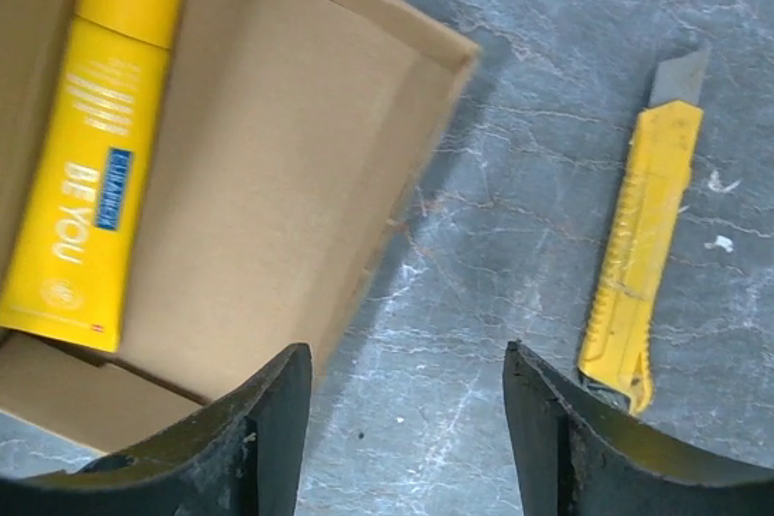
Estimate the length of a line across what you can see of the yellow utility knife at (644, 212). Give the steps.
Physical span ≈ 13.2 cm
Edges: (612, 391), (672, 60)
Apparent span = √((672 - 612)² + (391 - 60)²) = 336 px
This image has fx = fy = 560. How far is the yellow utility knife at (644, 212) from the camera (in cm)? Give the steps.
Depth = focal length · physical span / apparent span = 560 · 13.2 / 336 = 22.0 cm
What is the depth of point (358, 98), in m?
0.219
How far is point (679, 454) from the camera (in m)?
0.076
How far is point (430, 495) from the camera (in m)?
0.257
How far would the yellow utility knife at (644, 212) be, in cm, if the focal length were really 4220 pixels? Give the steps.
Depth = focal length · physical span / apparent span = 4220 · 13.2 / 336 = 165.8 cm
